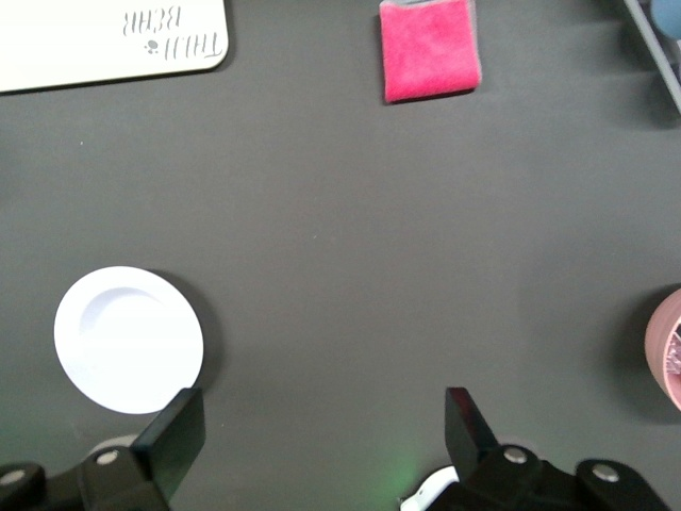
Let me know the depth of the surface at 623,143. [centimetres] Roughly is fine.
53 centimetres
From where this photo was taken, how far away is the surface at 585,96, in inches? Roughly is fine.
21 inches
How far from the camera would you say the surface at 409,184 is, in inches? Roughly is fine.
22 inches
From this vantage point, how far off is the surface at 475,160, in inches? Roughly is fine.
22 inches
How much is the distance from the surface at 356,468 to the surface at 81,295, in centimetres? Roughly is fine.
48 centimetres
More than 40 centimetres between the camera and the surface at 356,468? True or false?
true
